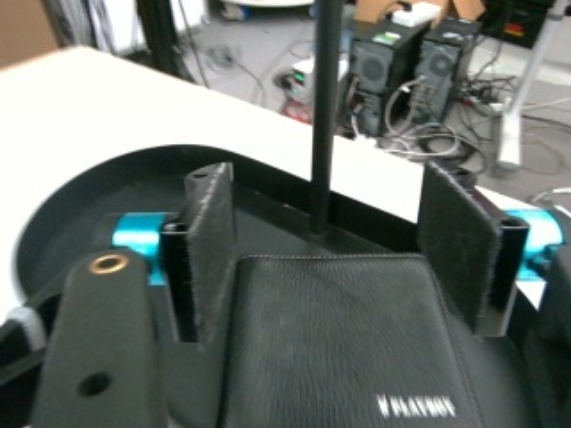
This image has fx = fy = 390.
The spot at (195,364) sits 19.2cm from the camera.
The camera's distance to the spot at (361,50) comes out to 133.8cm.
The distance from the camera to the spot at (562,198) is 112.0cm.
The distance from the camera to the spot at (554,129) is 151.1cm.
From the viewpoint of this photo, the spot at (232,61) is 215.8cm away.
The range from the camera to the spot at (18,257) is 20.9cm.
From the viewpoint of this photo, the spot at (404,371) is 17.3cm away.
